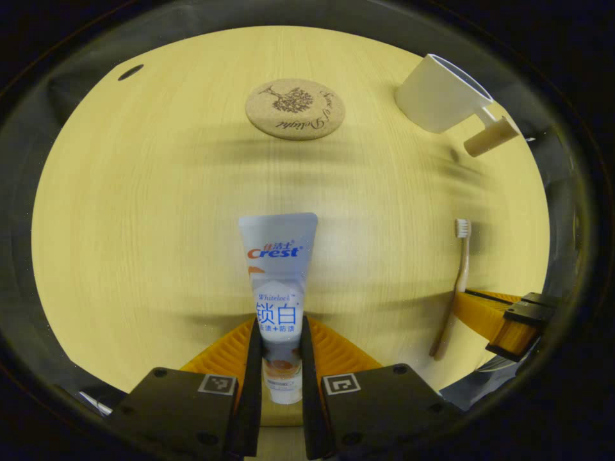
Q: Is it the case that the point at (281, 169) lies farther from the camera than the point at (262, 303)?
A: Yes.
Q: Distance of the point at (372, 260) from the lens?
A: 17.1 cm.
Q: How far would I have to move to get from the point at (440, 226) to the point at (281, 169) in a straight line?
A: 17.3 cm.
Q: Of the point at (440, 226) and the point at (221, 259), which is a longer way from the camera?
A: The point at (440, 226).
